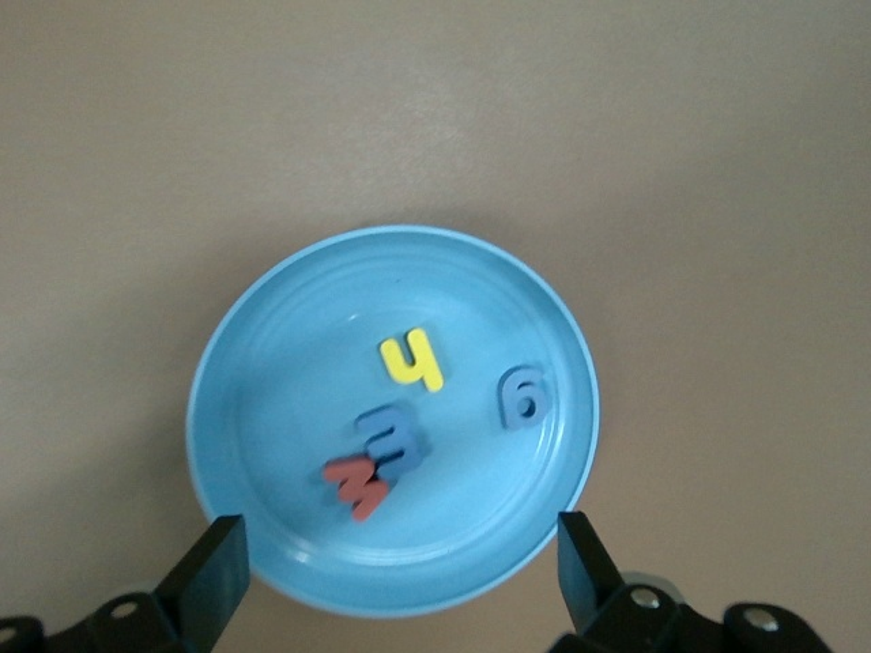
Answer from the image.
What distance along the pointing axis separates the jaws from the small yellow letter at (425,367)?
108 mm

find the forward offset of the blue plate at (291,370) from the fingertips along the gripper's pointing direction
103 mm

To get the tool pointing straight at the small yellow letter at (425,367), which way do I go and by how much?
5 mm right, 27 mm up

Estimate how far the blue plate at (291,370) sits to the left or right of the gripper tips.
61 mm left

